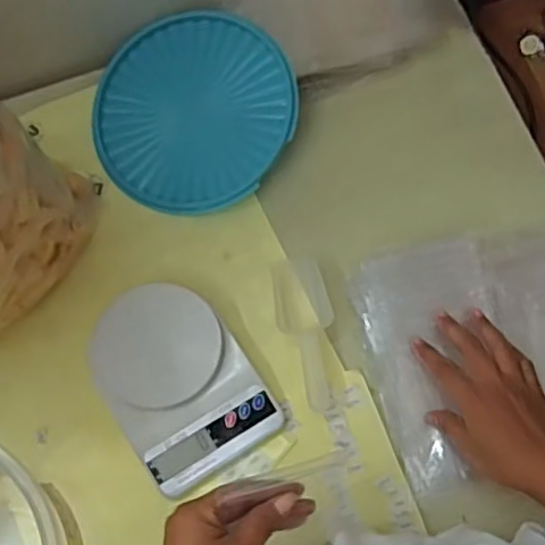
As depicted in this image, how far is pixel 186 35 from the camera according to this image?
0.749 m

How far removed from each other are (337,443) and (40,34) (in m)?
0.490

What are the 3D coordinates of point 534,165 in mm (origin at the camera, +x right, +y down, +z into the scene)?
(268, -108, 711)

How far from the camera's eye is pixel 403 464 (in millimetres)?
615

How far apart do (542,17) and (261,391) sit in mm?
586

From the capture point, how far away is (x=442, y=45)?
747mm

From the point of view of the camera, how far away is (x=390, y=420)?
2.067 feet

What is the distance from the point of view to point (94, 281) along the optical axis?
70.2 centimetres

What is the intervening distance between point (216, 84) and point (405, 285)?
28.3cm

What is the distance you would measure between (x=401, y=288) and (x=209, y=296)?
0.613 ft

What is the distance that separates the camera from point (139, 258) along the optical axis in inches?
27.82

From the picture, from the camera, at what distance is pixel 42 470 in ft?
2.090

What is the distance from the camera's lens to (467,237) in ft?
2.171

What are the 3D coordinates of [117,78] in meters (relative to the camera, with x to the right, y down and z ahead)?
(-0.160, -0.199, 0.760)

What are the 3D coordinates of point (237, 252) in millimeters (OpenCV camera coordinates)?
(-33, -17, 698)

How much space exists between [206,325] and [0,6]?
13.83 inches

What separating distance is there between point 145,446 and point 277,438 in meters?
0.120

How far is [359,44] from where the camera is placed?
73.1 centimetres
